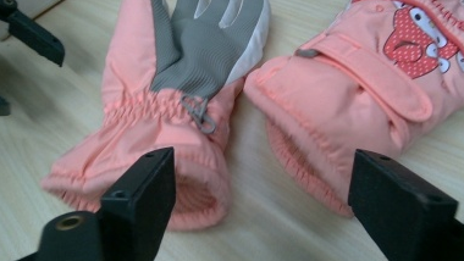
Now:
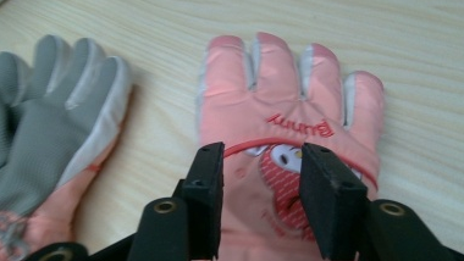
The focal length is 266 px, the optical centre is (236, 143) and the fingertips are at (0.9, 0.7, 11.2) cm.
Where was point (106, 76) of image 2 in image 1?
[253, 4]
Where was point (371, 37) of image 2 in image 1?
out of view
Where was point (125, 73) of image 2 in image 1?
[268, 6]
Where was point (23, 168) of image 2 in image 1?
[203, 60]
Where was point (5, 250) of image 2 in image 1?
[198, 122]
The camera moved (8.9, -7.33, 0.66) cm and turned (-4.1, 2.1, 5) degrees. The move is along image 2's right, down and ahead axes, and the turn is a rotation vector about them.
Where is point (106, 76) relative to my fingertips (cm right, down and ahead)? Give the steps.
In image 1: (253, 4)
Lens distortion: small
Corrected for the turn = (253, 4) rotated by (4.1, -2.1, -5) degrees = (230, -22)
Disparity in x = 230 - 106 = 124 px
Pixels from centre = 230 - 236 = -6 px
Depth = (focal length · move right - pixels from centre · move ahead) / disparity = (266 · 8.9 - (-6) · 0.66) / 124 = (2367.4 - (-3.96)) / 124 = 2371.36 / 124 = 19.1 cm
Right of the camera = (x - centre x) · depth / focal length = (106 - 236) · 19.1 / 266 = -9.3 cm
Down from the camera = (y - centre y) · depth / focal length = (76 - 143) · 19.1 / 266 = -4.8 cm
Offset = (right, down, depth) - fingertips = (-9.3, -4.8, 19.1) - (0.9, 0.7, 11.2) = (-10.2, -5.5, 7.9) cm
Between the fingers? no
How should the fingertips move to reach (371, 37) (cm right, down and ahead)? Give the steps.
In image 1: out of view, so can't triangulate
Depth ≈ 19.6 cm
Right of the camera ≈ 10.1 cm
Down from the camera ≈ -7.9 cm
Offset = (right, down, depth) - fingertips = (10.1, -7.9, 19.6) - (0.9, 0.7, 11.2) = (9.2, -8.6, 8.4) cm
Between the fingers? no
